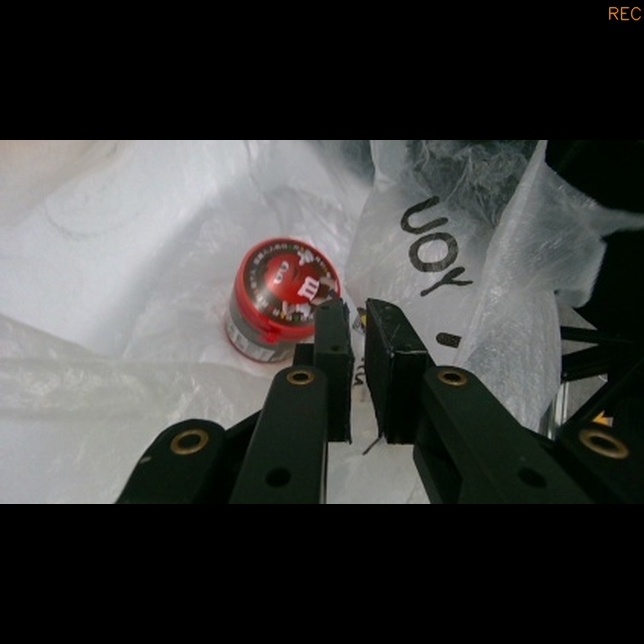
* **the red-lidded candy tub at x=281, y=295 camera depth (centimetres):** 19.1
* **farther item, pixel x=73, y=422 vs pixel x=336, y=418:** pixel x=73, y=422
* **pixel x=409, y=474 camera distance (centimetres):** 26.0
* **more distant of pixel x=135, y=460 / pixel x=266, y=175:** pixel x=266, y=175
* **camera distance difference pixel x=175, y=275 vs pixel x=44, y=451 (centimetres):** 6.5
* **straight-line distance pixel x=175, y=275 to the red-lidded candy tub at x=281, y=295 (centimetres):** 11.0
